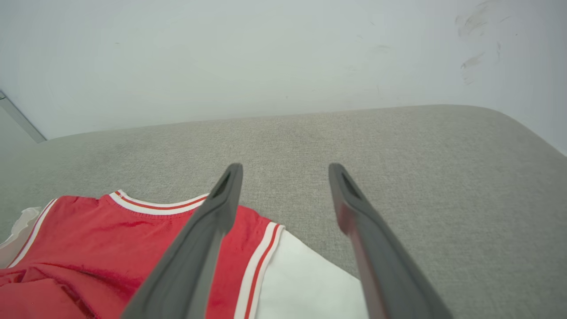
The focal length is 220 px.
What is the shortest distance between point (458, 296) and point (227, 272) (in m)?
0.187

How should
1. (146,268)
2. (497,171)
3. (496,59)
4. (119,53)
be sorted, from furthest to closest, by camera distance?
(119,53) > (496,59) > (497,171) > (146,268)

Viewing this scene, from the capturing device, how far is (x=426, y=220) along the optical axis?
207 mm

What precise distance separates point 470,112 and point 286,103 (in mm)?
392

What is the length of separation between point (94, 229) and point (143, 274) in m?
0.106

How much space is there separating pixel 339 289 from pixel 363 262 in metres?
0.129

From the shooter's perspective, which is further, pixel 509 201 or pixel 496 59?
pixel 496 59

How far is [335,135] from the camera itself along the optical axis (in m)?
0.338

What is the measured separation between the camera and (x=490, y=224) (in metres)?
0.196

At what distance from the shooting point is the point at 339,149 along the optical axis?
0.307 m

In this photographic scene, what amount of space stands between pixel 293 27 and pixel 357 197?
0.494m

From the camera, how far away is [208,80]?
0.570 metres

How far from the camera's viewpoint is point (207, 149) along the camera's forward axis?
349 millimetres

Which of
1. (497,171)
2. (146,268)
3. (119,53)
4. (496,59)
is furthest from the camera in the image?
(119,53)

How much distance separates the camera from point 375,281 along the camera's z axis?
60mm

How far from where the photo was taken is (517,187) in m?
0.224

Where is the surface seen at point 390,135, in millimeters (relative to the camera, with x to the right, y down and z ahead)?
(161, -32, 320)

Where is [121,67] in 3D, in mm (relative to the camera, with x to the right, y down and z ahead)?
(-439, -244, 575)

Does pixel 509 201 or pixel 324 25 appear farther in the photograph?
pixel 324 25

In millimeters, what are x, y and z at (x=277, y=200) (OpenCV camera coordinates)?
(-5, 49, 248)

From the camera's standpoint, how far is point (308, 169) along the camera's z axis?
28.1 cm

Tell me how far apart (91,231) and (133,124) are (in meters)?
0.549
